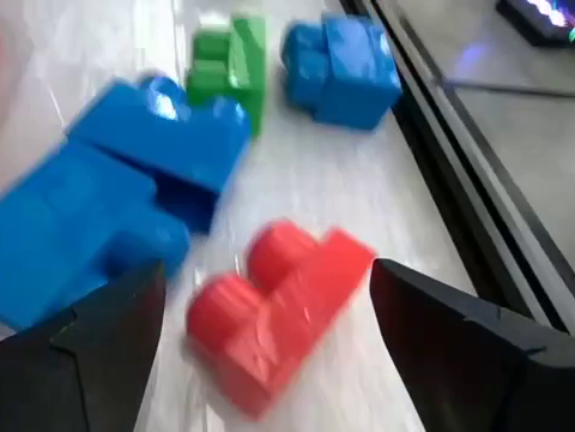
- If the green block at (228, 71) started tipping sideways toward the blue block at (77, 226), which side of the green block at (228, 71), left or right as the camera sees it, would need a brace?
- Left
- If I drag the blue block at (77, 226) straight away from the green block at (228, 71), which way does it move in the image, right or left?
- Left
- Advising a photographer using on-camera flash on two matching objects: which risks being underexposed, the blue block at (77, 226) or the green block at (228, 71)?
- The green block
